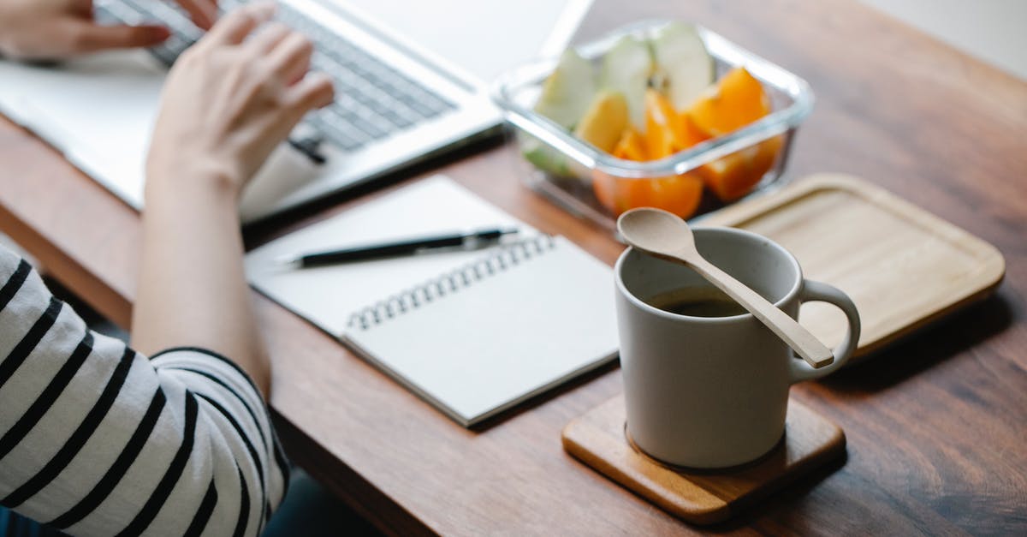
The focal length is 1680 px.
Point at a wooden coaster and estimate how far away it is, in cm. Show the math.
Position in the image: (700, 486)
Edge pixels: (565, 449), (842, 453)
Size in the image = √((842 - 565)² + (453 - 449)²) = 277 px
Physical size ≈ 13.2 cm
Depth = focal length · physical size / size in the image = 1680 · 13.2 / 277 = 80.1 cm
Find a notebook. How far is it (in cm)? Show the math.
Position in the image: (452, 300)
Edge pixels: (252, 253), (615, 339)
Size in the image = √((615 - 252)² + (339 - 253)²) = 373 px
Physical size ≈ 20.4 cm
Depth = focal length · physical size / size in the image = 1680 · 20.4 / 373 = 91.9 cm
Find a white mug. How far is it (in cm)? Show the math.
Position in the image: (715, 355)
Edge pixels: (667, 462), (764, 238)
Size in the image = √((764 - 667)² + (462 - 238)²) = 244 px
Physical size ≈ 11.2 cm
Depth = focal length · physical size / size in the image = 1680 · 11.2 / 244 = 77.1 cm
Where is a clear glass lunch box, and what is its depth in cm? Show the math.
Position in the image: (683, 162)
Edge pixels: (519, 143), (806, 116)
Size in the image = √((806 - 519)² + (143 - 116)²) = 288 px
Physical size ≈ 17.0 cm
Depth = focal length · physical size / size in the image = 1680 · 17.0 / 288 = 99.2 cm
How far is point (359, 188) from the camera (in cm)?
103.4
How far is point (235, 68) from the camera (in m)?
1.057
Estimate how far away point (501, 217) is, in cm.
98.8
